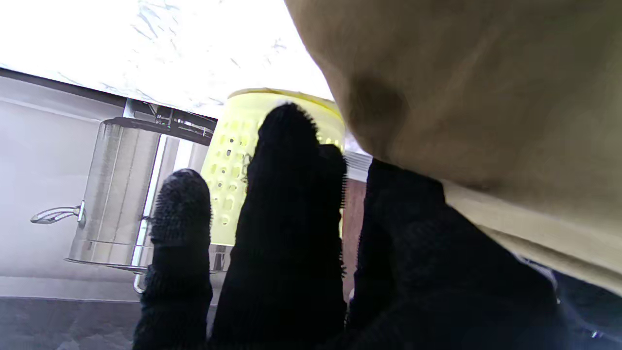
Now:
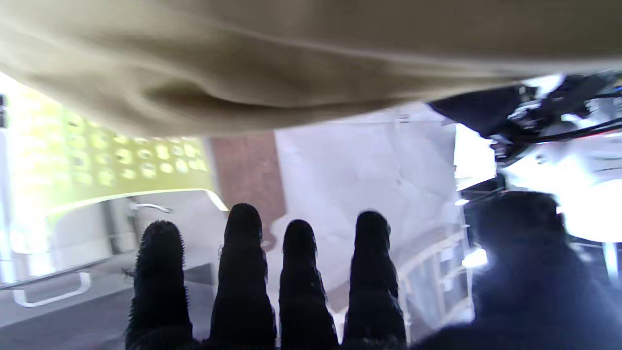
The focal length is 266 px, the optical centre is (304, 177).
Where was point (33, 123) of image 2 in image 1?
[233, 163]
